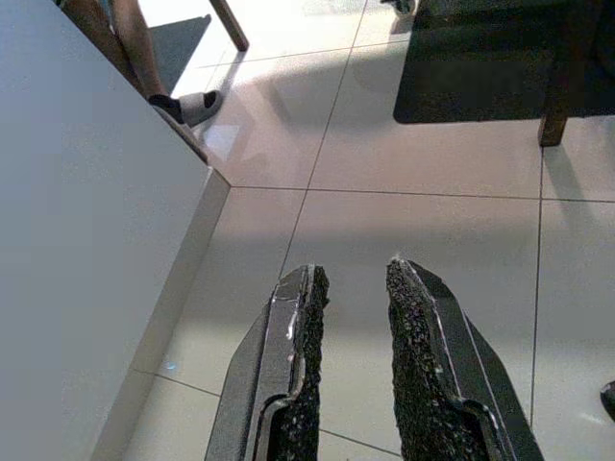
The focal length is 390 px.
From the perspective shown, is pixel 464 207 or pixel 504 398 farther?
pixel 464 207

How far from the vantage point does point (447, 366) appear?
0.226 feet

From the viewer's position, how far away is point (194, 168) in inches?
42.43

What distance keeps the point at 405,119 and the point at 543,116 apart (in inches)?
13.02

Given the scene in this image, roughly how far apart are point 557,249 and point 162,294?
0.93 m

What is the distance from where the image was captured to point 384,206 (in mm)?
973

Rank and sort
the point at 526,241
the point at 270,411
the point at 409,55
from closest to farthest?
the point at 270,411 → the point at 526,241 → the point at 409,55

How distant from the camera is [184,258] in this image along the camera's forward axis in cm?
105.5

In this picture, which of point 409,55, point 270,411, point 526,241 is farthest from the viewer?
point 409,55

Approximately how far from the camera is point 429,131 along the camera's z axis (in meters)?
1.02

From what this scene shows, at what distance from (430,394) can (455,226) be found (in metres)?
0.88

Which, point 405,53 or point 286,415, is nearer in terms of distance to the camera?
point 286,415

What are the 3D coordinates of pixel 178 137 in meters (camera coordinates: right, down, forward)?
(-0.344, -0.234, 1.018)

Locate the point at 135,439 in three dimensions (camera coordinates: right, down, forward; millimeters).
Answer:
(-414, 506, 918)

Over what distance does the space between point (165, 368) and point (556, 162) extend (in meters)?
1.06

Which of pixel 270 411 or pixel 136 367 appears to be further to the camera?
pixel 136 367

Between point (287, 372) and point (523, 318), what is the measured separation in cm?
83.5

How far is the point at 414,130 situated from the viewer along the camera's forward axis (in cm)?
103.7

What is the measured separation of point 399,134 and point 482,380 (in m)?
1.04

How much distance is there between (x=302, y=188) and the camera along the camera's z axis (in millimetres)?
1089

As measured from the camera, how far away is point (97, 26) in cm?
105.4

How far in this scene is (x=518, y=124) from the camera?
942mm

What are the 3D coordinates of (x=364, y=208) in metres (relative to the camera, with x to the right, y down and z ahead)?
(0.139, -0.047, 0.989)
